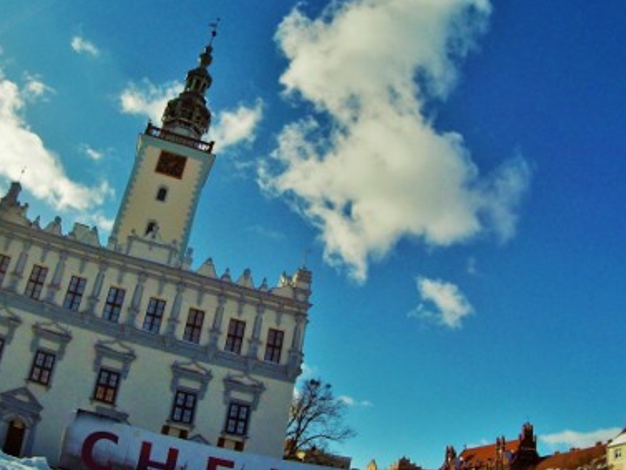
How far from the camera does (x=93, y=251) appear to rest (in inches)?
1215

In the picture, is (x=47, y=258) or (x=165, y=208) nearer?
(x=47, y=258)

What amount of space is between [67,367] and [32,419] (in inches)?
110

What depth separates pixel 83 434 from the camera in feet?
69.6

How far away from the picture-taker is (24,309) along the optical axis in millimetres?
28824

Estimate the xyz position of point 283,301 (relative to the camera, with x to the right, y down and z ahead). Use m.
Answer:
(-1.69, 3.58, 32.53)

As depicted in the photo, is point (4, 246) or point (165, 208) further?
point (165, 208)

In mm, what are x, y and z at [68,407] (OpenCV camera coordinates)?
(-11709, 8285, 27735)

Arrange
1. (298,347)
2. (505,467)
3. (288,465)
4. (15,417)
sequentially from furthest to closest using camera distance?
(505,467)
(298,347)
(15,417)
(288,465)

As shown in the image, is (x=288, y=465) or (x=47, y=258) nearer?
(x=288, y=465)

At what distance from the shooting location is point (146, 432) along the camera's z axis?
21803mm

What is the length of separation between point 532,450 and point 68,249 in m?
63.3

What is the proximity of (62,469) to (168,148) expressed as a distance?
21.9 meters

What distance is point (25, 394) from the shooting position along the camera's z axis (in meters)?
27.3

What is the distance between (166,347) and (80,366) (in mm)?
4299

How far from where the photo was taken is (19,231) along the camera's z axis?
3023cm

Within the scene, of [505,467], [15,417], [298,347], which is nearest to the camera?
[15,417]

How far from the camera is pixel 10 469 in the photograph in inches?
459

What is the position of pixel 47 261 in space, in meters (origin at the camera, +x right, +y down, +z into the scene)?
(-13.93, 1.40, 30.18)

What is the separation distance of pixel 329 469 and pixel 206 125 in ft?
88.5

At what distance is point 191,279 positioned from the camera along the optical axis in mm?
31670

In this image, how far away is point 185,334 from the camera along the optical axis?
101ft

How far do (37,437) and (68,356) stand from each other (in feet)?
13.0
